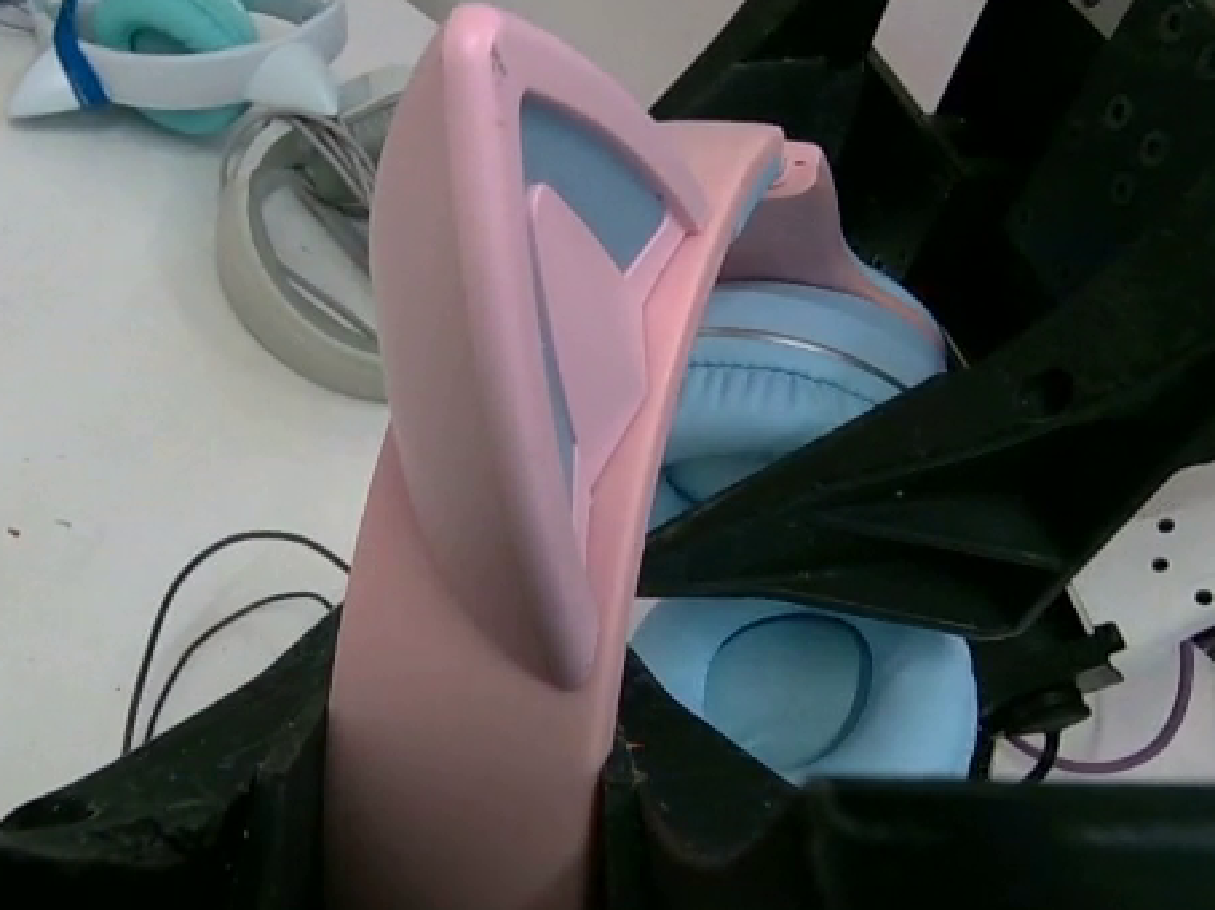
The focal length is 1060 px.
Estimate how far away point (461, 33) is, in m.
0.089
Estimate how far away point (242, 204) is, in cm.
52.8
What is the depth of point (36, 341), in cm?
49.5
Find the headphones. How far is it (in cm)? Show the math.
Position in the image: (151, 30)
Opposite edges: (29, 11), (343, 43)
Span in pixels = sqrt((343 - 29)^2 + (43 - 11)^2) = 316 px
Actual span ≈ 16.8 cm
Depth = focal length * actual span / span in pixels = 1060 * 16.8 / 316 = 56.4 cm
